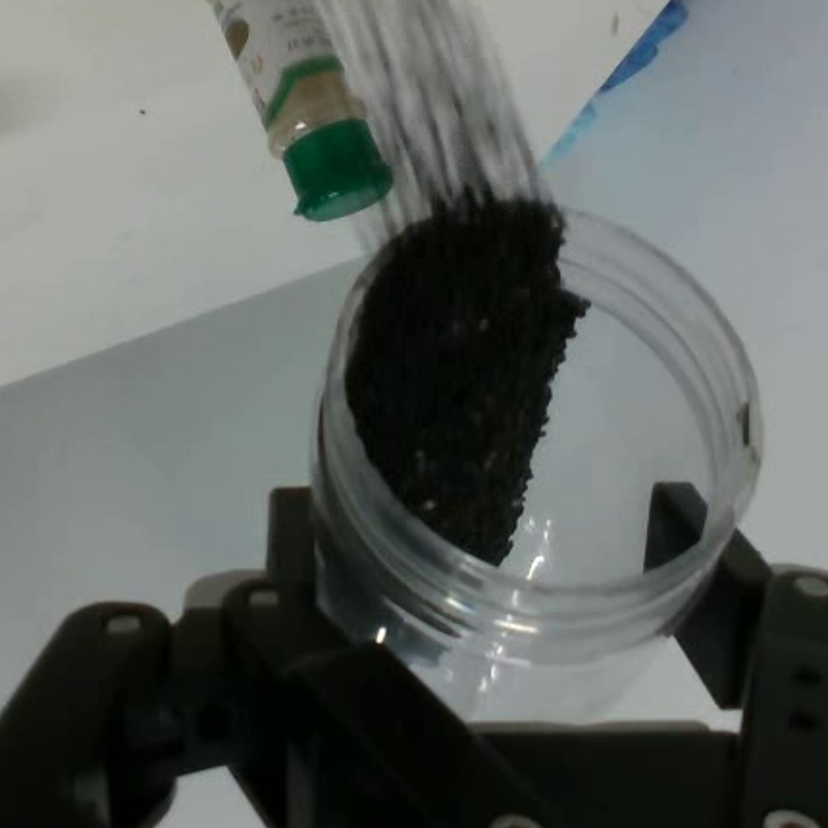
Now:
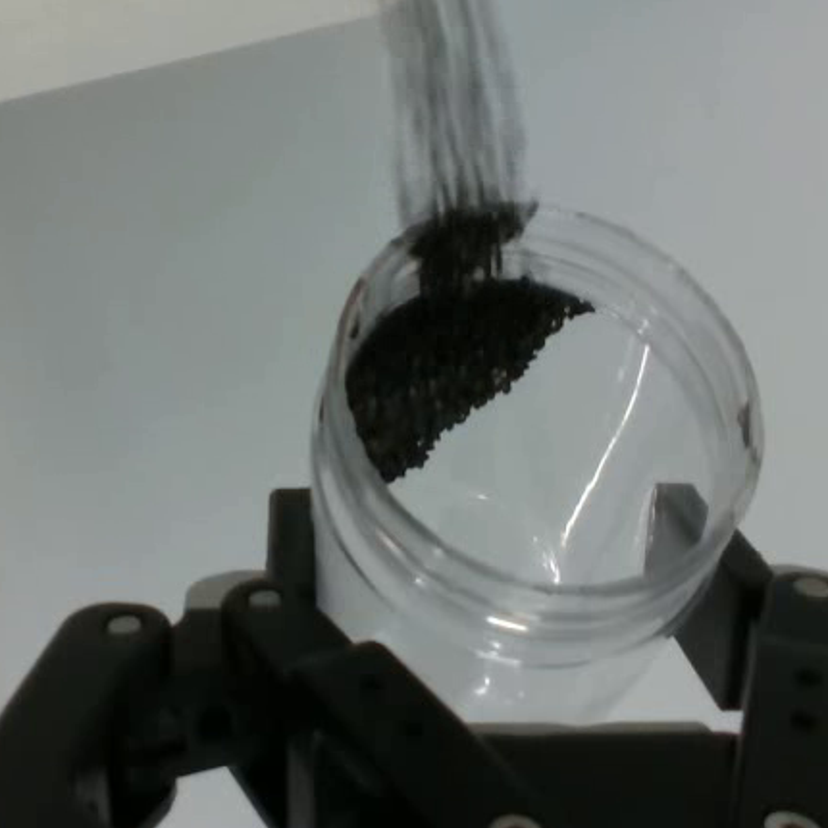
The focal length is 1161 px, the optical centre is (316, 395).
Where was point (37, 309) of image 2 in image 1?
[186, 515]
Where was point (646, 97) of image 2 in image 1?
[763, 259]
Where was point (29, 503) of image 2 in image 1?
hidden
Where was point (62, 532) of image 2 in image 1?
hidden
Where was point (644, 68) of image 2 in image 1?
[757, 232]
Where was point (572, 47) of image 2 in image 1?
[682, 219]
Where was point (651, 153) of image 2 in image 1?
[777, 312]
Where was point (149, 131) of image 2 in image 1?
[279, 338]
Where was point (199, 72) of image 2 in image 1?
[321, 278]
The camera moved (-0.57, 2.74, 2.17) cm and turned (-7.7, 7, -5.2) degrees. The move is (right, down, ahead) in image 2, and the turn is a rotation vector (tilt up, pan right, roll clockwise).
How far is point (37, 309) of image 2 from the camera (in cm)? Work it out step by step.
Match in image 1: (186, 515)
Lens distortion: small
Without the rotation = (186, 515) rotated by (7.7, -7, 5.2) degrees = (37, 340)
Disparity in y = 340 - 309 = 31 px
Pixels from centre = 340 - 395 = -55 px
Depth = (focal length * move down - pixels from centre * move ahead) / disparity = (1161 * 2.74 - (-55) * 2.17) / 31 = (3181.14 - (-119.35)) / 31 = 3300.49 / 31 = 106.5 cm
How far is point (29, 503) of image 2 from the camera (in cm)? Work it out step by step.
Match in image 1: hidden, so can't triangulate
Depth by eye ≈ 109.3 cm
